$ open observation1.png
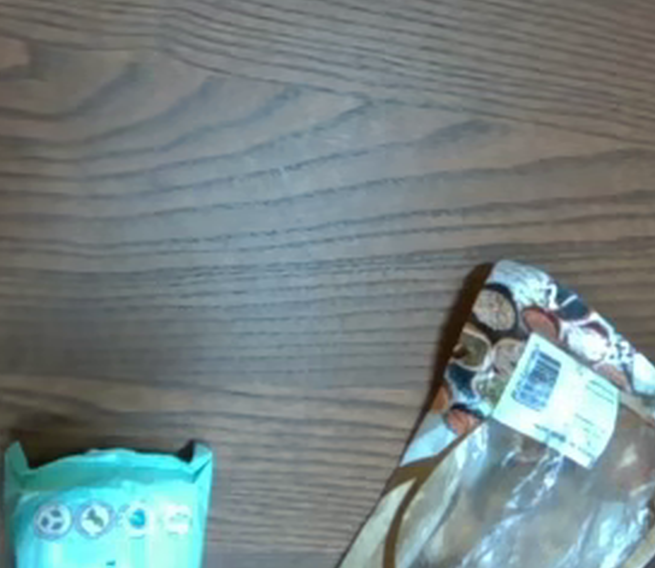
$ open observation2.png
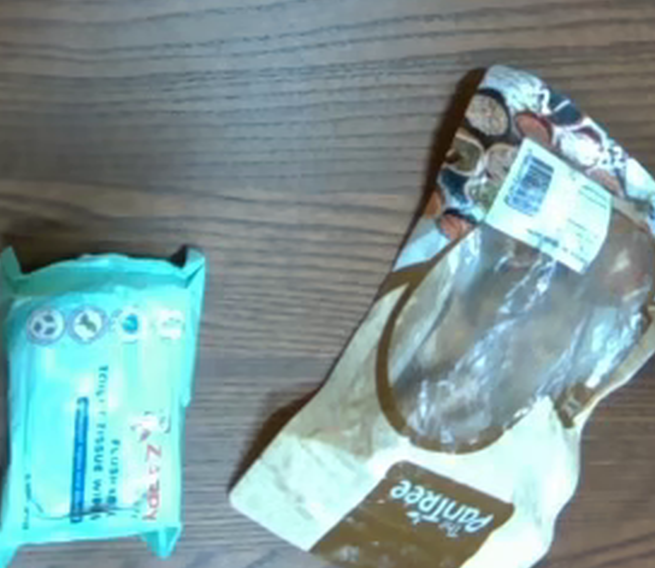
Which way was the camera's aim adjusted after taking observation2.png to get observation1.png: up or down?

Up.

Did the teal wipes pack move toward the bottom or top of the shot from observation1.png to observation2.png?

Top.

